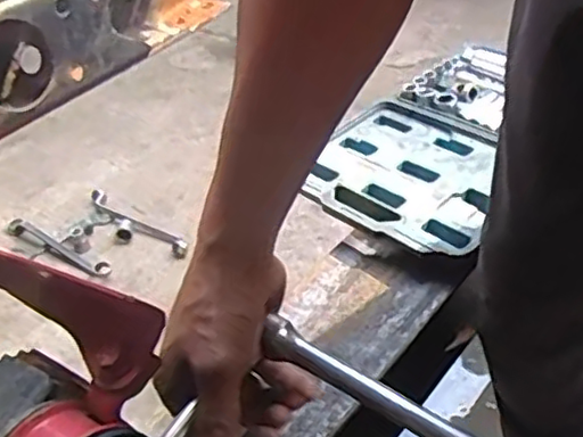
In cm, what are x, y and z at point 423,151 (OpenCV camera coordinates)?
(14.3, -7.0, 77.0)

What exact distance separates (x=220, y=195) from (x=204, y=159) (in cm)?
103.8

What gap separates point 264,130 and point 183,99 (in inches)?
49.34

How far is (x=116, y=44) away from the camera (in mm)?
573

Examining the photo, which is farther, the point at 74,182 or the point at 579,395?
the point at 74,182

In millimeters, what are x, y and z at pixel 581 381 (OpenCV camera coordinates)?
(279, 157, 655)

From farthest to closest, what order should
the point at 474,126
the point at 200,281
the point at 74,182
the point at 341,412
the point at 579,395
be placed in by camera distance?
1. the point at 74,182
2. the point at 474,126
3. the point at 579,395
4. the point at 341,412
5. the point at 200,281

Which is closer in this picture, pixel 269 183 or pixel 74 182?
pixel 269 183

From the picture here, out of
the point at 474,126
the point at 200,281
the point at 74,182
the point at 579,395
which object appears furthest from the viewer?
the point at 74,182

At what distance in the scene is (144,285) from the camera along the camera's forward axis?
1163 mm

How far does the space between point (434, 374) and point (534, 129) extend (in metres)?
0.31

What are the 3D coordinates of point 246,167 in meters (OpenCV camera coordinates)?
(-0.023, -0.026, 0.395)

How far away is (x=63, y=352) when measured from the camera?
1.03 meters

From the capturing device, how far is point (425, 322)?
0.61 m

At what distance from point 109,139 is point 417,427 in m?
1.22

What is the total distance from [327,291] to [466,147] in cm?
23.5

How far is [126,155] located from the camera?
1.46 metres

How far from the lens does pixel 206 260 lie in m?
0.41

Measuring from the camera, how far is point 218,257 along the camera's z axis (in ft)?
1.32

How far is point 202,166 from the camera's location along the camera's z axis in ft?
4.59

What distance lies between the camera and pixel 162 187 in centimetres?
135.9

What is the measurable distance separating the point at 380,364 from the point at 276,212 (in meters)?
0.22
